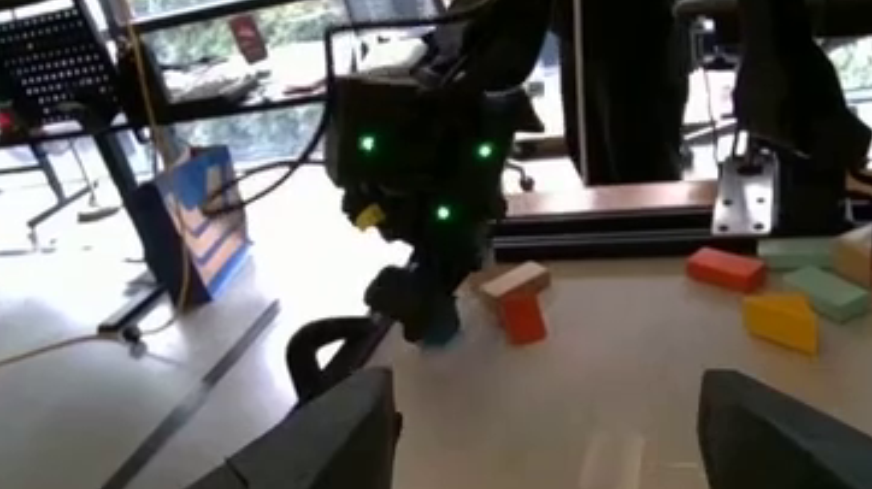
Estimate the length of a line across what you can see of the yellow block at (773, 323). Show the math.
Physical span ≈ 5.2 cm
Opposite edges: (745, 323), (817, 323)
Apparent span = 817 − 745 = 72 px
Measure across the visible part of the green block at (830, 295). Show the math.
Physical span ≈ 6.4 cm
Opposite edges: (788, 274), (865, 313)
Apparent span = √((865 − 788)² + (313 − 274)²) = 86 px
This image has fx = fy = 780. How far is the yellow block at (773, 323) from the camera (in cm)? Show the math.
Depth = focal length × physical span / apparent span = 780 × 5.2 / 72 = 56.3 cm
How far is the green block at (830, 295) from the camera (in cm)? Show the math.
Depth = focal length × physical span / apparent span = 780 × 6.4 / 86 = 58.0 cm
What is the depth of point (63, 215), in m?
4.115
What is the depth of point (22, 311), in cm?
337.0
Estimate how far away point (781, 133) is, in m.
0.621
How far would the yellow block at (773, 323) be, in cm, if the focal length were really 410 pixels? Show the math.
Depth = focal length × physical span / apparent span = 410 × 5.2 / 72 = 29.6 cm
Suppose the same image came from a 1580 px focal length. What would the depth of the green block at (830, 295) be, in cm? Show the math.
Depth = focal length × physical span / apparent span = 1580 × 6.4 / 86 = 117.6 cm
